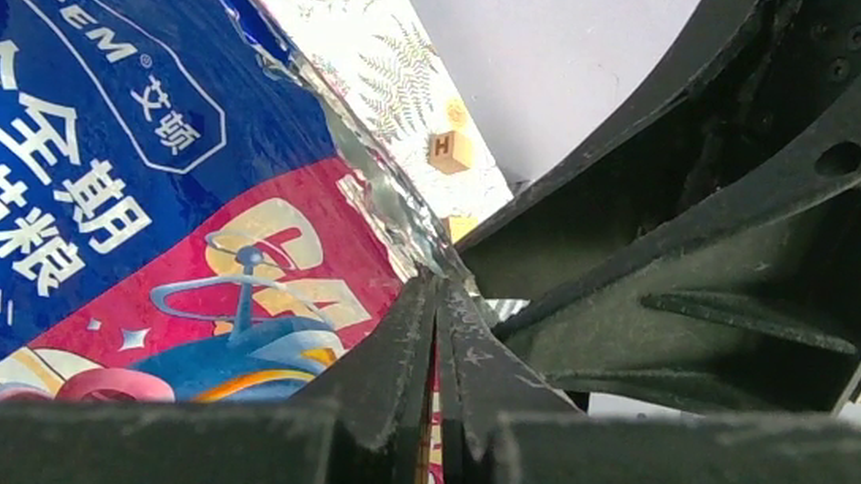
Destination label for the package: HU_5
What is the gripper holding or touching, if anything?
The edge of a shiny, colourful bag.
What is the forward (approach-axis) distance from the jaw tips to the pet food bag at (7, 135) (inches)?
1.2
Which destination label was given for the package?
The destination label given for the package is HU_5.
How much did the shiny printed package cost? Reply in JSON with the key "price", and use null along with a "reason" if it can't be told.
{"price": null, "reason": "The photo doesn't show what the package cost."}
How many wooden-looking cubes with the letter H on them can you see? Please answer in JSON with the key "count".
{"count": 1}
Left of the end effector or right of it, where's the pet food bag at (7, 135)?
left
